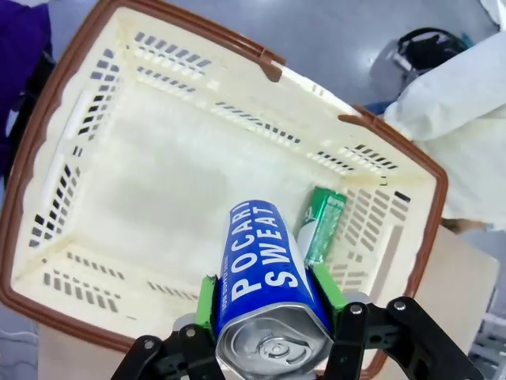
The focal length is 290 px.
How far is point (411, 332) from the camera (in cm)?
8.6
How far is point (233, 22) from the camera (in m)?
0.942
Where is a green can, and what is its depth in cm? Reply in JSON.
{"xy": [327, 203], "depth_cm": 40.9}
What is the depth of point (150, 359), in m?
0.086
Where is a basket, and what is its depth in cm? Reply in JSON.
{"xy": [168, 120], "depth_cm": 36.0}
